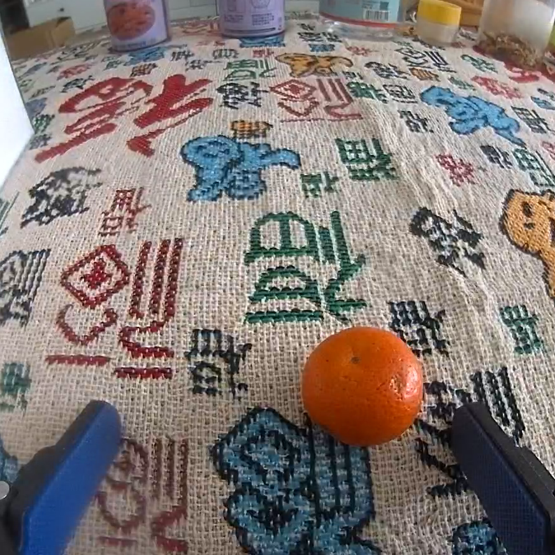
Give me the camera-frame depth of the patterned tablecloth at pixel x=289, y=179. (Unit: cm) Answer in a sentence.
From where the picture was taken, the patterned tablecloth at pixel x=289, y=179 is about 17.8cm away.

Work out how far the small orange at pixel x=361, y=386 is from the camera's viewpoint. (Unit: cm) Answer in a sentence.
From the viewpoint of this photo, the small orange at pixel x=361, y=386 is 9.4cm away.

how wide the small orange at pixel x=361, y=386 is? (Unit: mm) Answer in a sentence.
The real width of the small orange at pixel x=361, y=386 is roughly 33mm.

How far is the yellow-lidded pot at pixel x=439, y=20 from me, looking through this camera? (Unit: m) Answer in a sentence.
From where the picture was taken, the yellow-lidded pot at pixel x=439, y=20 is about 0.304m away.

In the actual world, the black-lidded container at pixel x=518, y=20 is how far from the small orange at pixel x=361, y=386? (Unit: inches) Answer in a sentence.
In the real scene, the black-lidded container at pixel x=518, y=20 and the small orange at pixel x=361, y=386 are separated by 17.2in, point to point.

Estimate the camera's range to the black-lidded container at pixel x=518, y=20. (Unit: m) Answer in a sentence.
The black-lidded container at pixel x=518, y=20 is at a depth of 0.288m.

